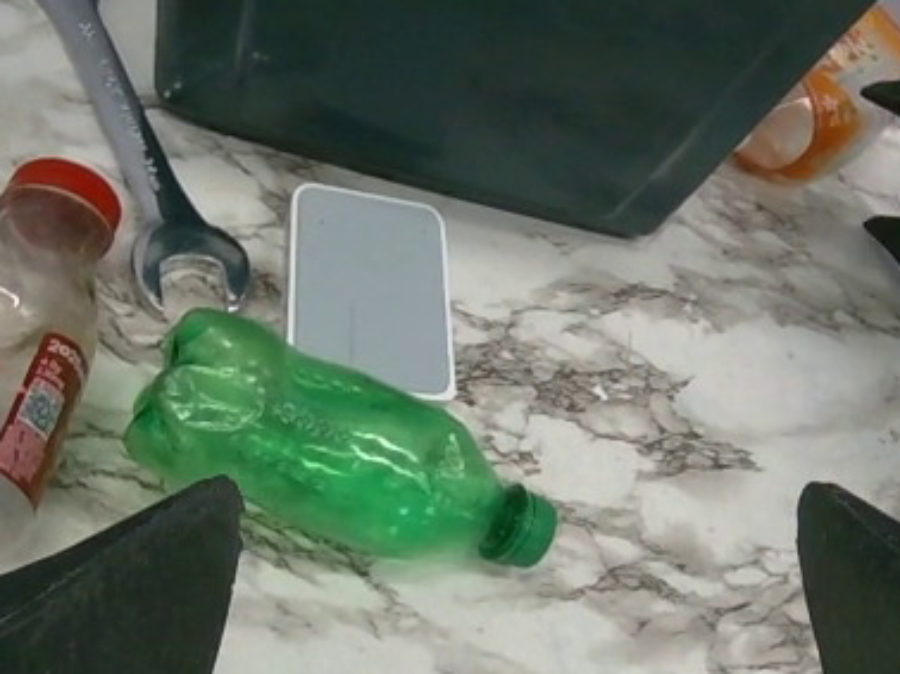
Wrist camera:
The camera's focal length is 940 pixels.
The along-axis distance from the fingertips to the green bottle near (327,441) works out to 10.8 centimeters.
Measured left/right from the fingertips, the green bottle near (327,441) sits 7.2 centimeters left.
